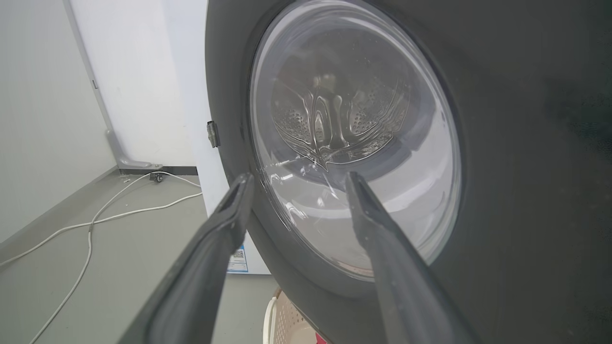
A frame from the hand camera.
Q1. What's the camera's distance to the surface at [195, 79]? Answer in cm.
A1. It's roughly 41.0 centimetres from the lens.

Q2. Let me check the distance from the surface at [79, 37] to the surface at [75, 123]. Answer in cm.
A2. My estimate is 34.4 centimetres.

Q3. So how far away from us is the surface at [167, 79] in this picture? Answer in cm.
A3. Maybe 98.2 centimetres.

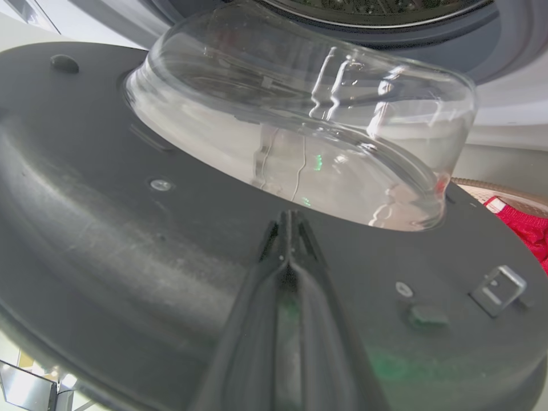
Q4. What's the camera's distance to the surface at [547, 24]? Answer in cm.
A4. It's roughly 16.1 centimetres from the lens.

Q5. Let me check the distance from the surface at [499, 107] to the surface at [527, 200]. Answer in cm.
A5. My estimate is 16.9 centimetres.

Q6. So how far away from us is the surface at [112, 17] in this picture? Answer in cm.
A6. Maybe 31.9 centimetres.

